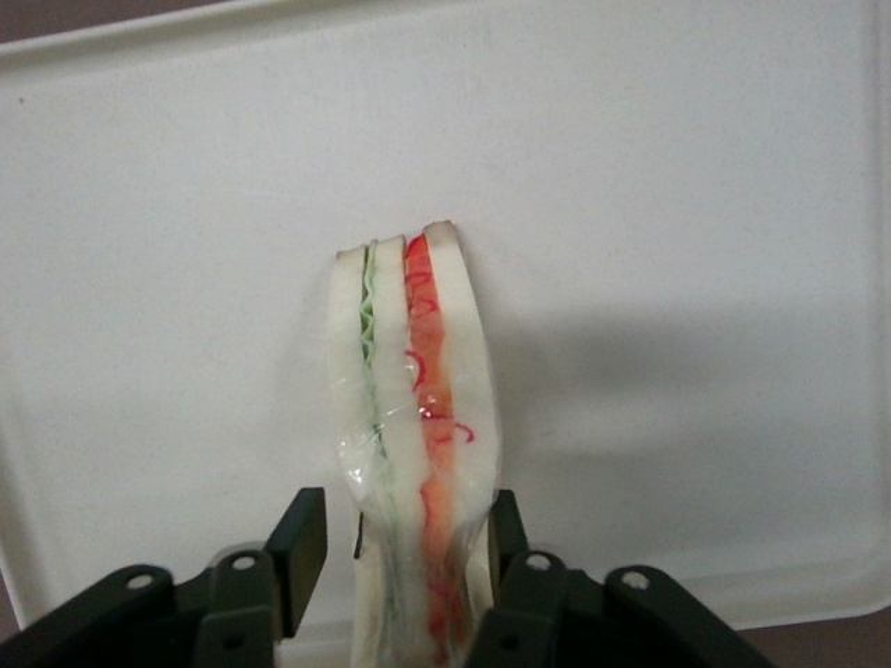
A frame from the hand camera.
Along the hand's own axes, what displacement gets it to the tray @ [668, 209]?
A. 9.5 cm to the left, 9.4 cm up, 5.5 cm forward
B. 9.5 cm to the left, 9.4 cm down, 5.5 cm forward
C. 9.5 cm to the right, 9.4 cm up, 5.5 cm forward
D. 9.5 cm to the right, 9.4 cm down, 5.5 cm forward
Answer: C
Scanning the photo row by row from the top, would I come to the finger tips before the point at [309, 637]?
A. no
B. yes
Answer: B
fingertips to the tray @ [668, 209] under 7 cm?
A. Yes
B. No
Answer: B
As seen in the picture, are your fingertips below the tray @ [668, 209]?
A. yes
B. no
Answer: A
